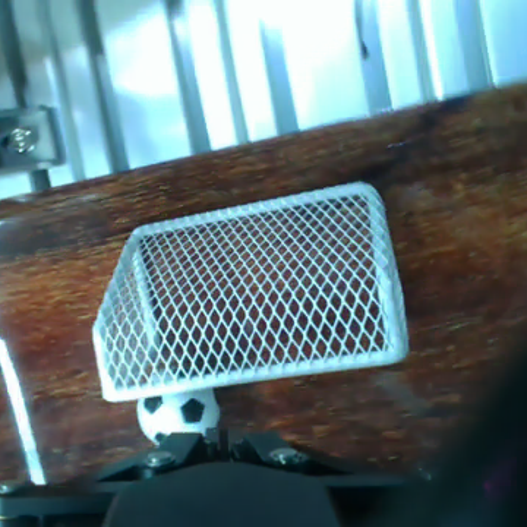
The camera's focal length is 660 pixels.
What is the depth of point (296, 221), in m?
0.28
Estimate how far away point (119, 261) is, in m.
0.28
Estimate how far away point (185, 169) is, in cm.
29.5
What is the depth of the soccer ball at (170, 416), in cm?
29.0
